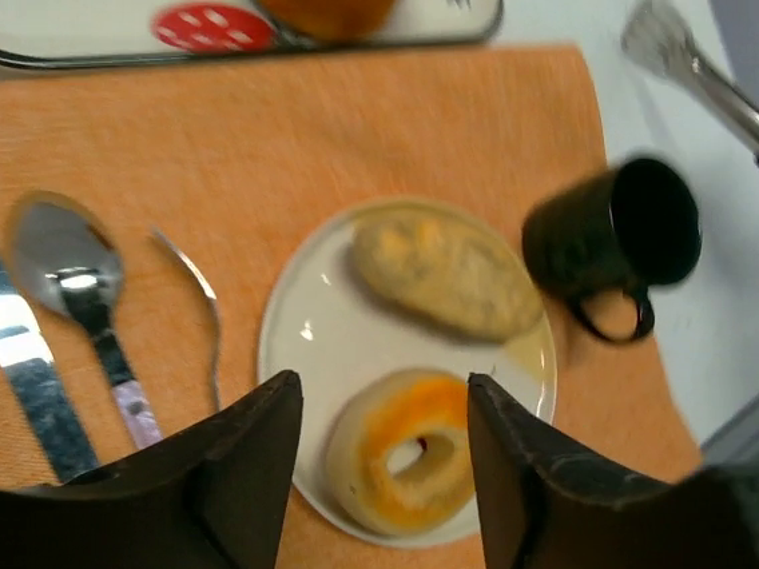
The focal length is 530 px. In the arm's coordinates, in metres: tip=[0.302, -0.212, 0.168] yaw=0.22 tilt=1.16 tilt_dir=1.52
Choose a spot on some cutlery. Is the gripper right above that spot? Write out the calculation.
Cutlery: pixel (24, 357)
Spot straight below the gripper: (249, 404)
Error right in the picture ≈ -0.097 m
Error up in the picture ≈ 0.018 m
Picture right, in the arm's axes = (cos(yaw), sin(yaw)) = (cos(0.22), sin(0.22)) = (0.976, 0.218)
Picture up, in the arm's axes = (-sin(yaw), cos(yaw)) = (-0.218, 0.976)
Move = error right × picture right + error up × picture up = -0.097 × (0.976, 0.218) + 0.018 × (-0.218, 0.976) = (-0.099, -0.004) m
Target = tip + move = (0.302, -0.212) + (-0.099, -0.004) = (0.203, -0.216) m
Distance to move = √((-0.099)² + (-0.004)²) = 0.099 m
Lined up (within 0.02 m)? 0.099 ≥ 0.02, so no
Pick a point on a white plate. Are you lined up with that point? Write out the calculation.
White plate: pixel (326, 330)
Spot straight below the gripper: (249, 404)
Error right in the picture ≈ 0.040 m
Error up in the picture ≈ 0.042 m
Picture right, in the arm's axes = (cos(yaw), sin(yaw)) = (cos(0.22), sin(0.22)) = (0.976, 0.218)
Picture up, in the arm's axes = (-sin(yaw), cos(yaw)) = (-0.218, 0.976)
Move = error right × picture right + error up × picture up = 0.040 × (0.976, 0.218) + 0.042 × (-0.218, 0.976) = (0.030, 0.050) m
Target = tip + move = (0.302, -0.212) + (0.030, 0.050) = (0.332, -0.162) m
Distance to move = √(0.030² + 0.050²) = 0.058 m
Lined up (within 0.02 m)? 0.058 ≥ 0.02, so no
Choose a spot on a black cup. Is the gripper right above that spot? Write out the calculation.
Black cup: pixel (576, 253)
Spot straight below the gripper: (249, 404)
Error right in the picture ≈ 0.194 m
Error up in the picture ≈ 0.100 m
Picture right, in the arm's axes = (cos(yaw), sin(yaw)) = (cos(0.22), sin(0.22)) = (0.976, 0.218)
Picture up, in the arm's axes = (-sin(yaw), cos(yaw)) = (-0.218, 0.976)
Move = error right × picture right + error up × picture up = 0.194 × (0.976, 0.218) + 0.100 × (-0.218, 0.976) = (0.168, 0.140) m
Target = tip + move = (0.302, -0.212) + (0.168, 0.140) = (0.470, -0.072) m
Distance to move = √(0.168² + 0.140²) = 0.219 m
Lined up (within 0.02 m)? 0.219 ≥ 0.02, so no
